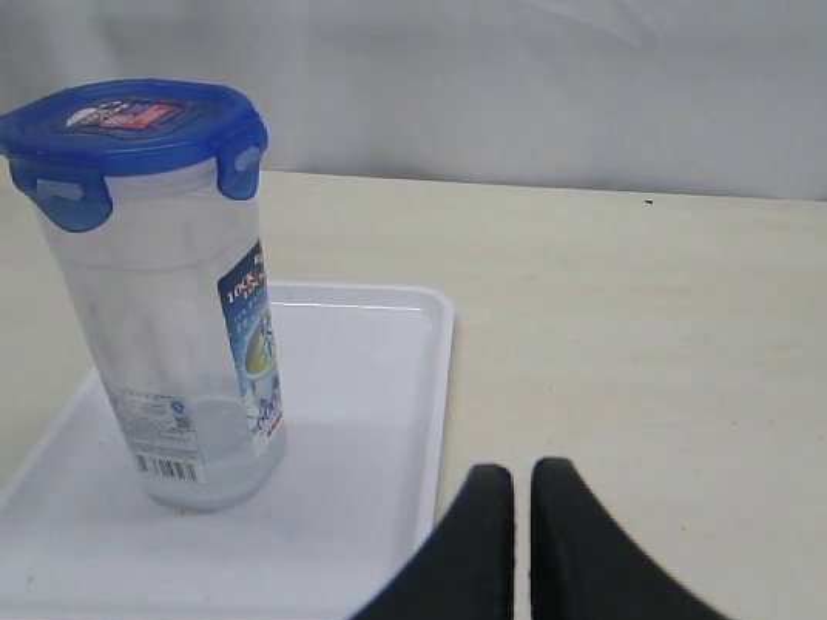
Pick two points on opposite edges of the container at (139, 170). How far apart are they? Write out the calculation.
Actual size ≈ 18.7 cm
Edge pixels: (108, 82), (272, 468)
Apparent size = √((272 − 108)² + (468 − 82)²) = 419 px
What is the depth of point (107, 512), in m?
0.356
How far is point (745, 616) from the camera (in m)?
0.319
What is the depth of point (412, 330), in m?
0.489
